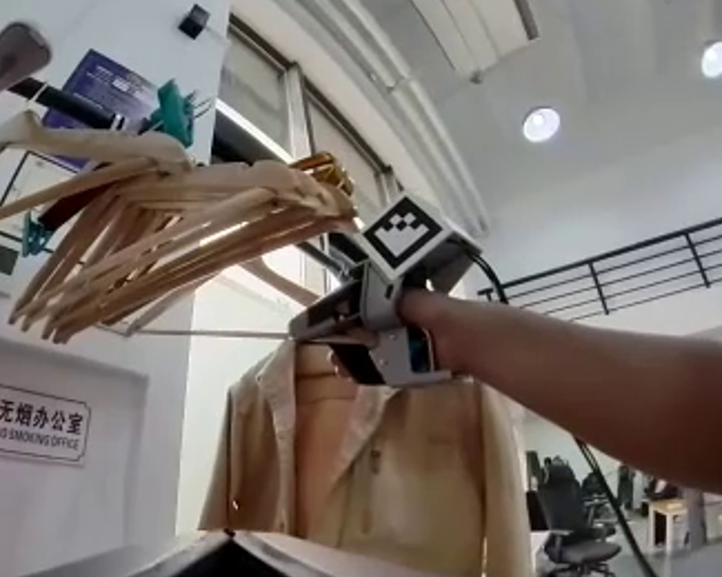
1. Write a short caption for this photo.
A person uses a hand-held gripper beside a tan jacket and a row of wooden hangers in an office.
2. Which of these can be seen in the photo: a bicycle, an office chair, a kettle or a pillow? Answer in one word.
Chair
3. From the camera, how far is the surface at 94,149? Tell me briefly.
Looks like 178 mm.
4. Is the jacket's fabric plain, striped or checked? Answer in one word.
Plain
